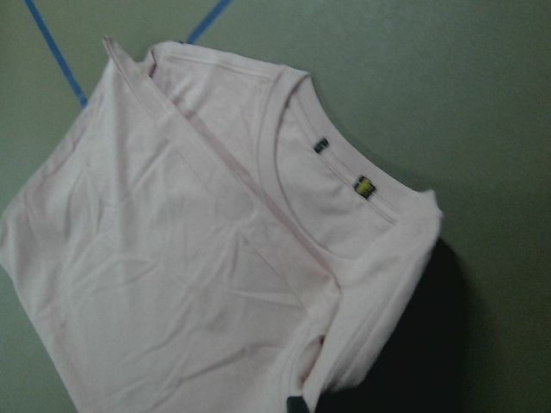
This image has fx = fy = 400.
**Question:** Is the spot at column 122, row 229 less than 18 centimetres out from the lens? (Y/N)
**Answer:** N

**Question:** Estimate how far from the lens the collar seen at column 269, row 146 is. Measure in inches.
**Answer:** Approximately 12.9 inches.

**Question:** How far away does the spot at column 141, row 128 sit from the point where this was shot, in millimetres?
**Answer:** Its depth is about 387 millimetres.

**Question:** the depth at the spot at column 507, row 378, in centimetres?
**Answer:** 24.5 centimetres.

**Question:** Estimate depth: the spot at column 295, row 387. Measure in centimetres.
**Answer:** I'd estimate 26.5 centimetres.

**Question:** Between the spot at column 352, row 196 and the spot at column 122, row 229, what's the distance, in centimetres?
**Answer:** Approximately 23.1 centimetres.

